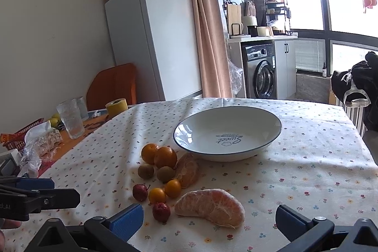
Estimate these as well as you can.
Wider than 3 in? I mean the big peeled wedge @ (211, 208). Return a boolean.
False
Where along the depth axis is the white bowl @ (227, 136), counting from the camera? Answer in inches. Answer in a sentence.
It's about 16.7 in away.
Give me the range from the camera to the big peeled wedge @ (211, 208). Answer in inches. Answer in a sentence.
Its depth is about 10.0 in.
